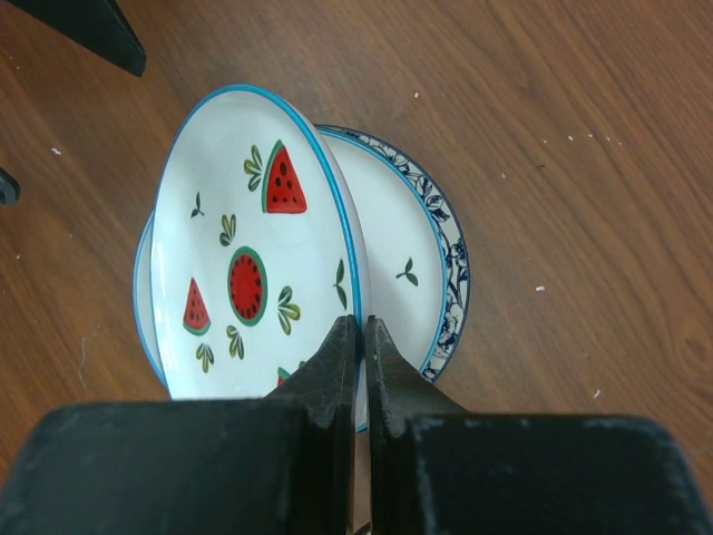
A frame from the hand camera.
Q1. Which is nearer in depth, the surface at <680, 191> or the surface at <308, 350>?
Options: the surface at <680, 191> | the surface at <308, 350>
A1. the surface at <308, 350>

Q2. How far is the surface at <505, 192> to the surface at <308, 350>?
Options: 5 in | 12 in | 8 in | 3 in
A2. 8 in

Q3. camera to the surface at <321, 70> distance pls
Options: 6 in | 13 in | 1 in | 3 in
A3. 13 in

